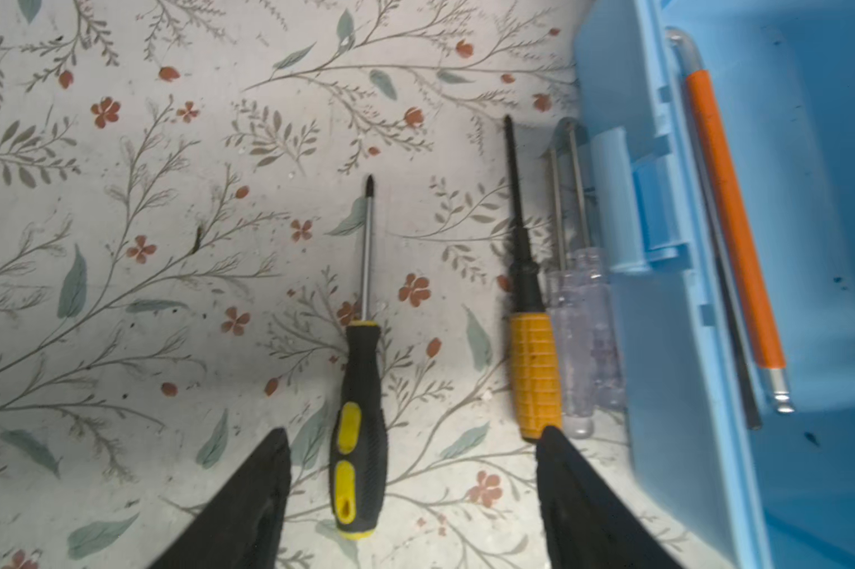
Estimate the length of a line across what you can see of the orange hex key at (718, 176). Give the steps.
Real span ~ 20.6 cm
Edges: (679, 30), (781, 412)
Apparent span = sqrt((781 - 679)**2 + (412 - 30)**2) = 395 px
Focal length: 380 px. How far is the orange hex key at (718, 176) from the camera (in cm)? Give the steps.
Depth = focal length * real span / apparent span = 380 * 20.6 / 395 = 19.8 cm
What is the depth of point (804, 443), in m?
0.191
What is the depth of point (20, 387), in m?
0.182
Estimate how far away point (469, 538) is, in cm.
17.8
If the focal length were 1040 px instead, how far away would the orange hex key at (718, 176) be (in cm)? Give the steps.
Depth = focal length * real span / apparent span = 1040 * 20.6 / 395 = 54.2 cm
